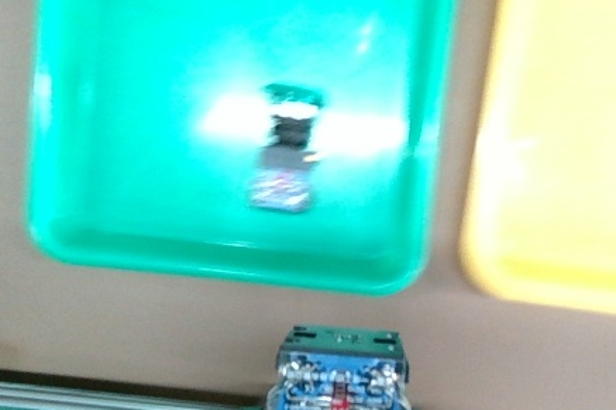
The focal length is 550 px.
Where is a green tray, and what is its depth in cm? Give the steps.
Location: (179, 9)
Edges: (34, 76), (442, 100)
Apparent span = √((442 - 34)² + (100 - 76)²) = 409 px
Real span ≈ 25.5 cm
Distance = focal length × real span / apparent span = 550 × 25.5 / 409 = 34.3 cm
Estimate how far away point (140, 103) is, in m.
0.36
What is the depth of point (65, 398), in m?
0.32
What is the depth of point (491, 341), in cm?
39.2
